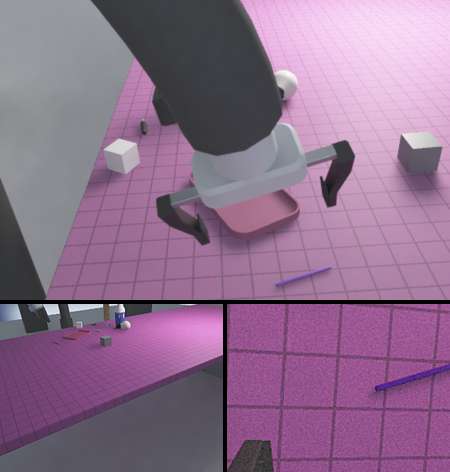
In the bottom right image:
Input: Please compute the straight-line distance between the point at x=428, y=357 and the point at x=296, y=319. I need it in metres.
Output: 0.082 m
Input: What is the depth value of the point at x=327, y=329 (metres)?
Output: 0.185 m
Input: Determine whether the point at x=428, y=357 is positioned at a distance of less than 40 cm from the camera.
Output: yes
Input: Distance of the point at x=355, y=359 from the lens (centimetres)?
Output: 19.1 cm
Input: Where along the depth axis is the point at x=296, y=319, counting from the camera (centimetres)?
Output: 18.0 cm
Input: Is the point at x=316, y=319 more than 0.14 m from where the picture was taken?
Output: yes
